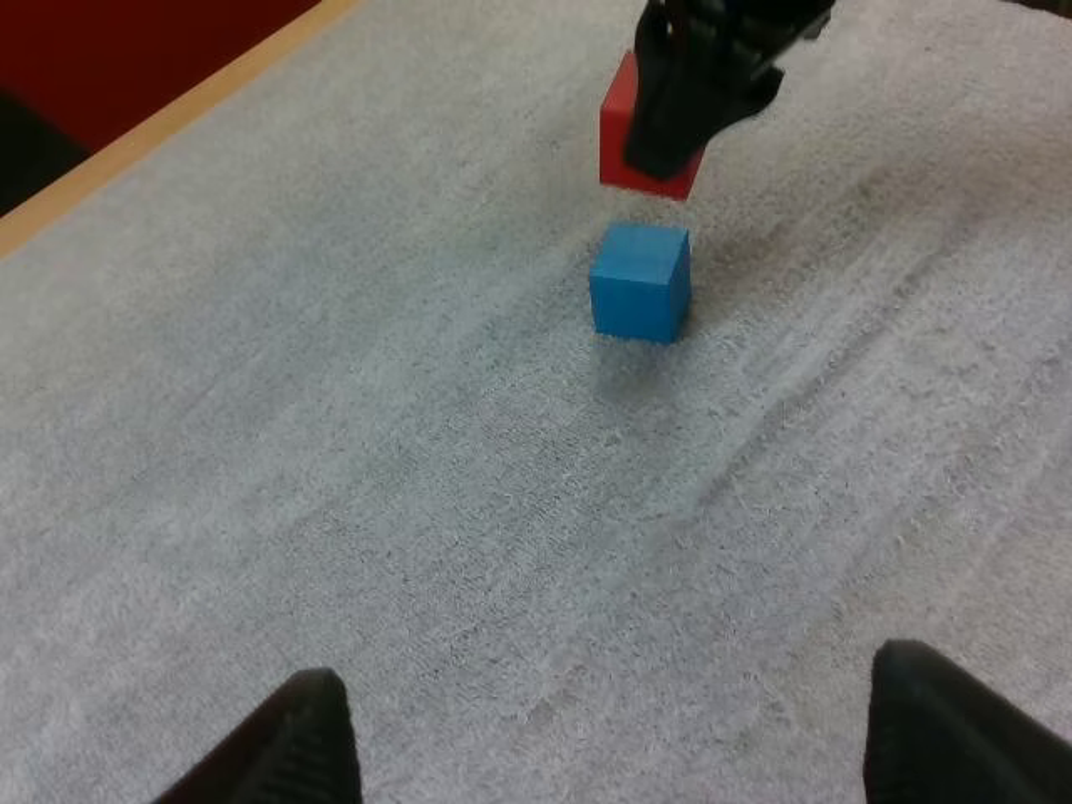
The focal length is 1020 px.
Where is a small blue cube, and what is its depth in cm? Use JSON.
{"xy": [639, 283], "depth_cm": 46.8}
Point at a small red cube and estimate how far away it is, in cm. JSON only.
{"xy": [622, 119], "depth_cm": 39.7}
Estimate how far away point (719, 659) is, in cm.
39.1
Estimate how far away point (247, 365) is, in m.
0.527
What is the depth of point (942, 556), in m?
0.404
